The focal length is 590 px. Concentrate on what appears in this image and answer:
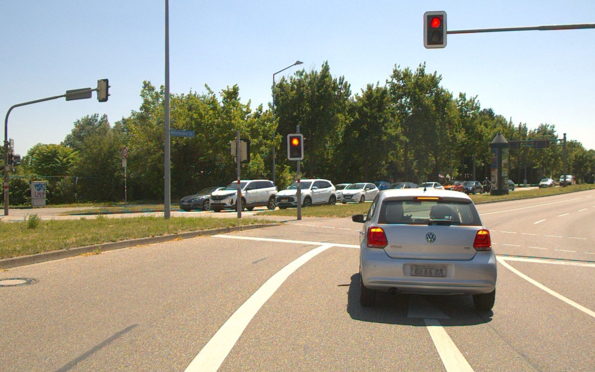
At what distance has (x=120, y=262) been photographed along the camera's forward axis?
36.9ft

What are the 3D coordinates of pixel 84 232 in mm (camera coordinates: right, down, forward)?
(-5427, 1126, 14938)

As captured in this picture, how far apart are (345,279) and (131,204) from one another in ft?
107

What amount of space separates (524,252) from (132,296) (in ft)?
31.3

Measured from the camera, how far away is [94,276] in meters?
9.55

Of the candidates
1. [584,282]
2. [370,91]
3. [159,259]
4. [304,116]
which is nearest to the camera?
[584,282]

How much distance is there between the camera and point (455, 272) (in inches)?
270

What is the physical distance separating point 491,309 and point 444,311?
61 centimetres

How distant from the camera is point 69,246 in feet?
39.6

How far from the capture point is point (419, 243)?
22.9ft

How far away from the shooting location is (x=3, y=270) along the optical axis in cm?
997

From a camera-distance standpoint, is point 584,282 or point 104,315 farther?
point 584,282

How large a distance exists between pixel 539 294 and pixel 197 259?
20.9ft

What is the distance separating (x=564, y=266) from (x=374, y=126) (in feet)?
151

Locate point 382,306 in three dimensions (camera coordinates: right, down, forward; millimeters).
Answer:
(1065, 1433, 7397)

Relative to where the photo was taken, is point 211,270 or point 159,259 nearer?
point 211,270

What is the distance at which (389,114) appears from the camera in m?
60.2

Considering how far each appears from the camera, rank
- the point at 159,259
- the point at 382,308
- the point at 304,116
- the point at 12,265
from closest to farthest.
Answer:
the point at 382,308, the point at 12,265, the point at 159,259, the point at 304,116

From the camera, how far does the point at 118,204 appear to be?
39.4 metres

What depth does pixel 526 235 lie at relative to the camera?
1843cm

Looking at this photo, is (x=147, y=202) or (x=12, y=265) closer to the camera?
(x=12, y=265)

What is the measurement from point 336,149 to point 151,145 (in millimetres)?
23047

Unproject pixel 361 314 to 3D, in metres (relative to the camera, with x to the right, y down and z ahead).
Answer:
(0.75, 1.44, 6.95)
